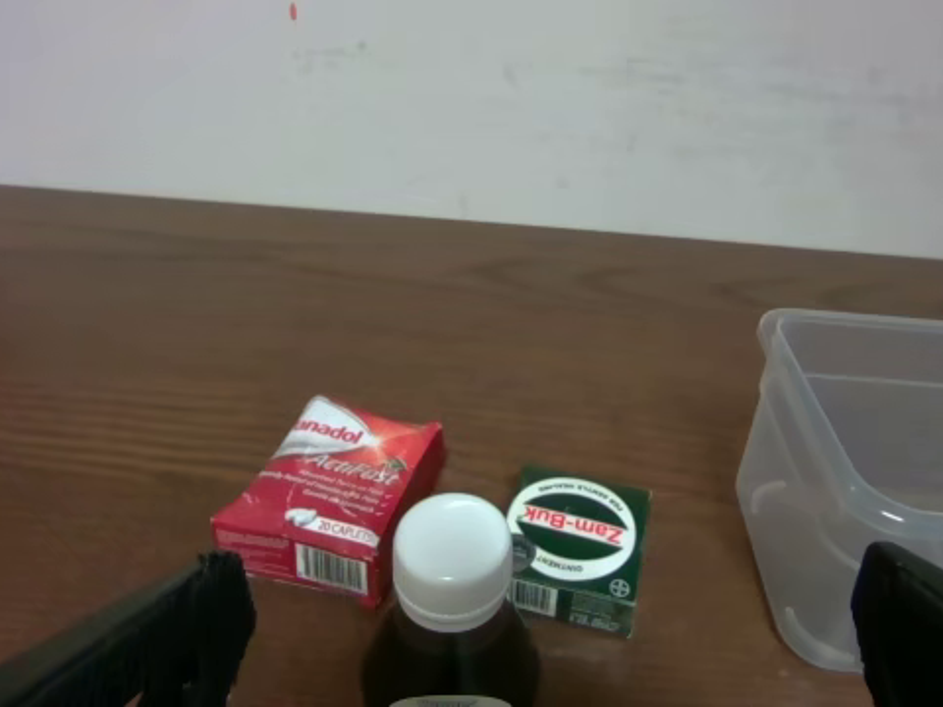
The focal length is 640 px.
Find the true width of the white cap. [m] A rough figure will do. 0.03
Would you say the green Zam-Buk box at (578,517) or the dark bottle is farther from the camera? green Zam-Buk box
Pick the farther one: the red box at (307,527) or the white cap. red box
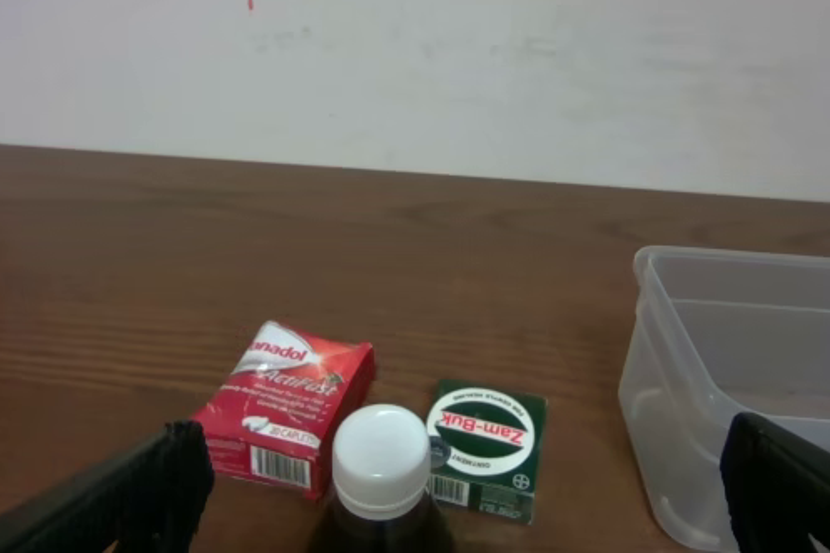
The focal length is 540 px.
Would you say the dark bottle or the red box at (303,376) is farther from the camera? red box
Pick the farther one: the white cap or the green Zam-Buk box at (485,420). green Zam-Buk box
